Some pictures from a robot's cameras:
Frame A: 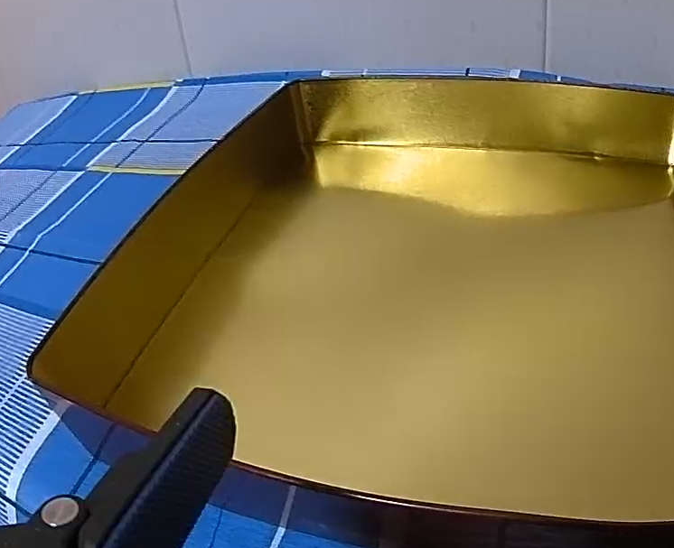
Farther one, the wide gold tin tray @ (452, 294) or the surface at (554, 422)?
The wide gold tin tray @ (452, 294)

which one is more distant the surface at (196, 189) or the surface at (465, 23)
The surface at (465, 23)

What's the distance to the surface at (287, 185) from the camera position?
Approximately 0.365 m

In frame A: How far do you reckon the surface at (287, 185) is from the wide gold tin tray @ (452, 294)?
Approximately 0.151 m

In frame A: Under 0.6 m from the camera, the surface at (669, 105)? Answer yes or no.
Yes

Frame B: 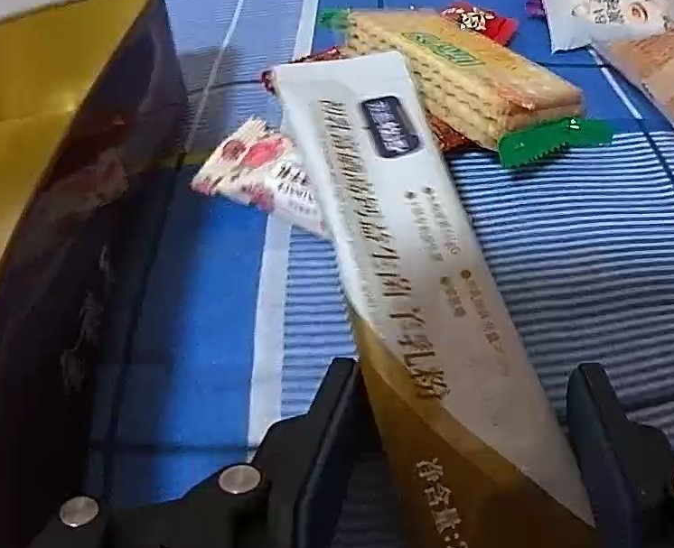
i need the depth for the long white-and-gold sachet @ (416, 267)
Approximately 0.125 m

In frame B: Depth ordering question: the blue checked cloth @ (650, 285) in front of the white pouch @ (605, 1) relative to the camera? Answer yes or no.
Yes

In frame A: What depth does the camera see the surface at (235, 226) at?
Approximately 0.339 m

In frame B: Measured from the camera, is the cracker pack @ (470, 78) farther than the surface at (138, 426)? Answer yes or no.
Yes

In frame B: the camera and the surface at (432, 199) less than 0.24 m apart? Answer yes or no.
Yes

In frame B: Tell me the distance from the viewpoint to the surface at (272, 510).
Approximately 0.075 m

